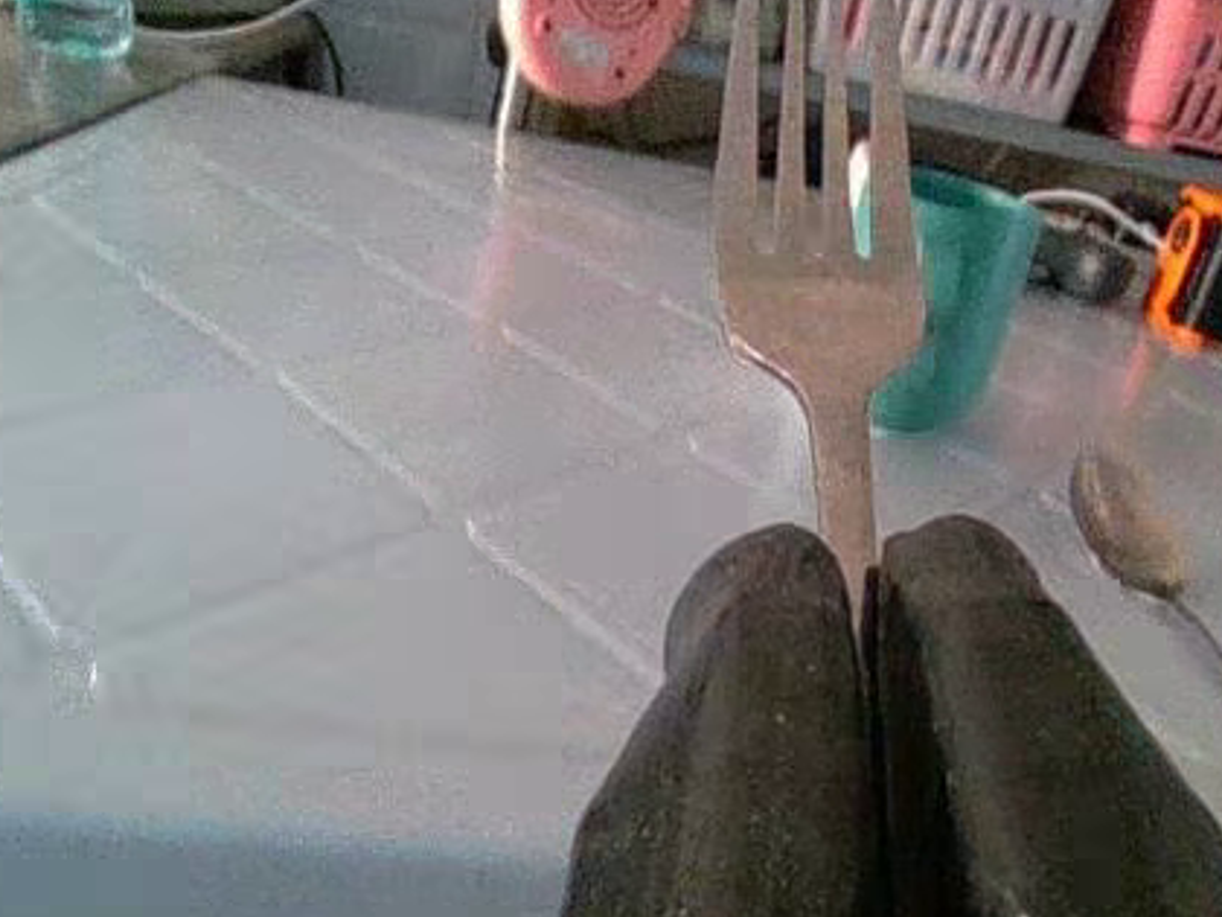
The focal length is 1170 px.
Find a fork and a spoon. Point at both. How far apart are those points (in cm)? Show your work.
Fork: at (827, 315), depth ≈ 12.9 cm
Spoon: at (1127, 531), depth ≈ 40.0 cm
Gap in the image plane ≈ 12.3 cm
Depth gap = 40.0 - 12.9 = 27.1 cm
Total distance = sqrt(gap in the image plane^2 + depth gap^2) = sqrt(12.3^2 + 27.1^2) = 29.8 cm
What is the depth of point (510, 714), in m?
0.26
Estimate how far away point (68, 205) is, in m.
0.50
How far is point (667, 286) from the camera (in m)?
0.58
